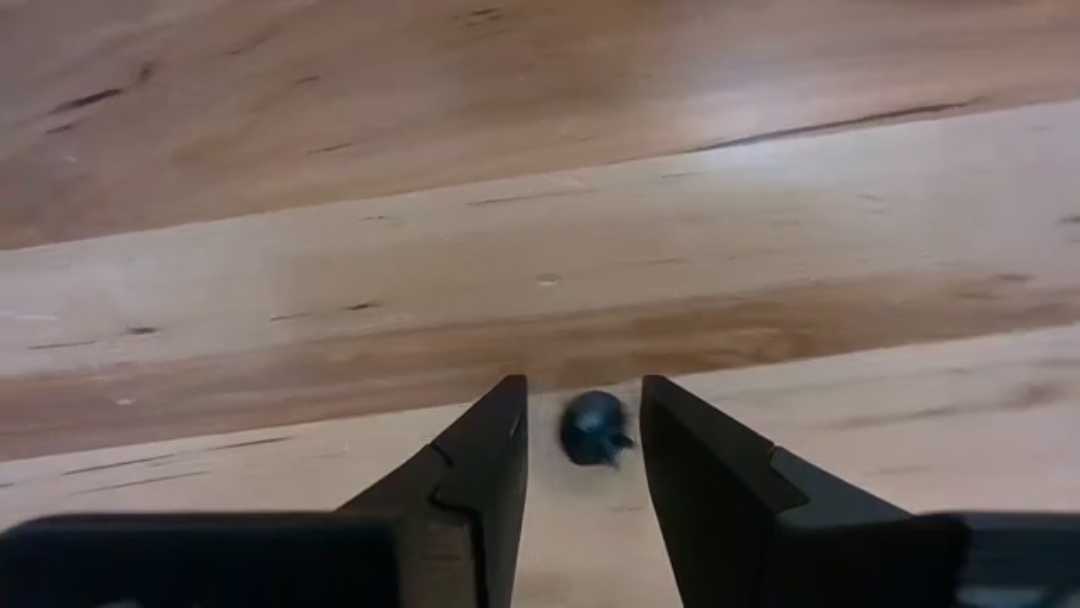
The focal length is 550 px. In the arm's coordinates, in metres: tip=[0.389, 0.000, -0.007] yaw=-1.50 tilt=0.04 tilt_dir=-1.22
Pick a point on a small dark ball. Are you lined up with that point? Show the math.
Small dark ball: pixel (594, 439)
Going straight down, the gripper lands at: (592, 396)
Error right in the picture: about 0.000 m
Error up in the picture: about -0.010 m
Picture right, in the arm's axes = (cos(yaw), sin(yaw)) = (cos(-1.50), sin(-1.50)) = (0.071, -0.997)
Picture up, in the arm's axes = (-sin(yaw), cos(yaw)) = (0.997, 0.071)
Move = error right * picture right + error up * picture up = 0.000 * (0.071, -0.997) + (-0.010) * (0.997, 0.071) = (-0.010, -0.001) m
Goal = tip + move = (0.389, 0.000) + (-0.010, -0.001) = (0.379, -0.001) m
Distance to move = sqrt((-0.010)^2 + (-0.001)^2) = 0.010 m
Lined up (within 0.02 m)? 0.010 < 0.02, so yes
